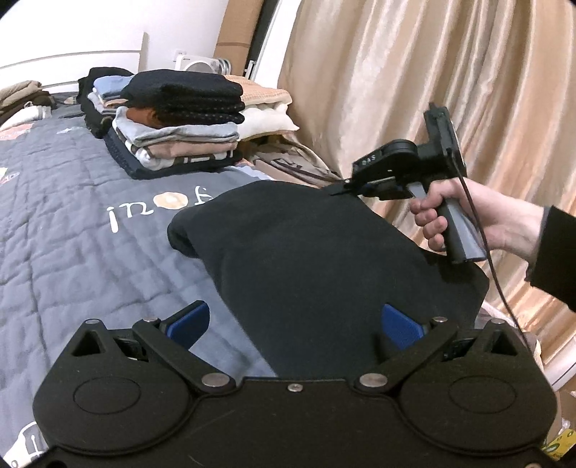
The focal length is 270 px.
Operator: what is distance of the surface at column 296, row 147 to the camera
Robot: about 1243 millimetres
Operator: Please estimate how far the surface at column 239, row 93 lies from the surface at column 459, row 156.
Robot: about 471 millimetres
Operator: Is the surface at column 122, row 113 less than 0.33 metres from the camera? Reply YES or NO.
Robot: NO
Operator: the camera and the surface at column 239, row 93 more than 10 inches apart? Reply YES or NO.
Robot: YES
